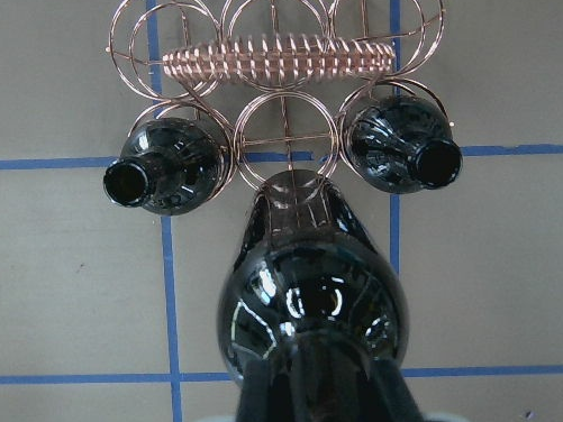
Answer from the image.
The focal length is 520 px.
[request] Hey, which is nearer the camera, the point at (237, 348) or the point at (399, 238)?
[reply] the point at (237, 348)
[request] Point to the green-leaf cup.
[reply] green-leaf cup not found
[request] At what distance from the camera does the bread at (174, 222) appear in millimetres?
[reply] not in frame
[request] Where in the image do you see the held bottle, and how far from the camera (in millimetres)?
[reply] (314, 301), 180 millimeters
